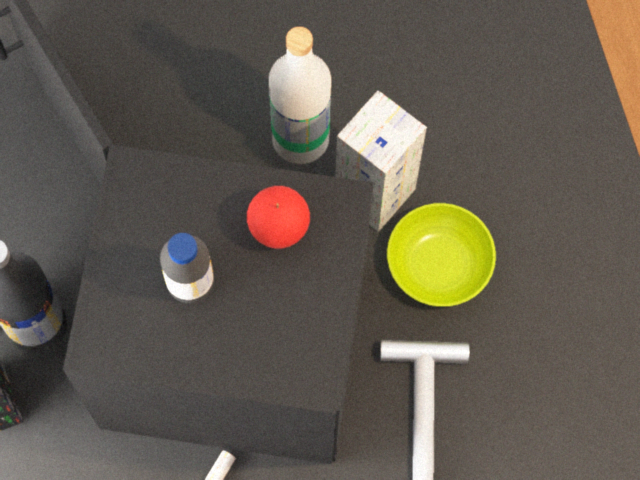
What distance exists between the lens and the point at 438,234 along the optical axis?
208.8 cm

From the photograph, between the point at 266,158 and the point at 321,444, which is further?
the point at 266,158

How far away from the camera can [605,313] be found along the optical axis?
6.758 ft

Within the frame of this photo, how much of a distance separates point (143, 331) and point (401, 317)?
1.414 ft

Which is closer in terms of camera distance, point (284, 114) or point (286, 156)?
point (284, 114)

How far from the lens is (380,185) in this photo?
193.8 centimetres

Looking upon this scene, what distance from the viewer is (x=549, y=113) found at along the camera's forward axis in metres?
2.148

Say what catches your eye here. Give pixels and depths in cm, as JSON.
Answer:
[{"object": "hammer", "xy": [424, 390], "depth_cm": 200.0}, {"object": "bowl", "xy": [441, 254], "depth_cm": 208.0}]

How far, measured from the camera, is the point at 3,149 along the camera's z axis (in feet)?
6.977

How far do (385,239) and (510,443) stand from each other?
1.015 ft

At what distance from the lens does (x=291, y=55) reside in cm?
186.7

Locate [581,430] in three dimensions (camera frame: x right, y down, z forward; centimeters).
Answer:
(32.8, 23.9, 201.1)

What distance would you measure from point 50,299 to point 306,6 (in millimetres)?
567

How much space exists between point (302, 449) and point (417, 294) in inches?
10.20

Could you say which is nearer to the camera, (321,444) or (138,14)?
(321,444)

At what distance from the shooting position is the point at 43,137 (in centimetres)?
213.2

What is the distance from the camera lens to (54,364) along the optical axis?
203.4 cm

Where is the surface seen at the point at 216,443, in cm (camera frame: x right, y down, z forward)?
(-12.8, 25.2, 198.1)
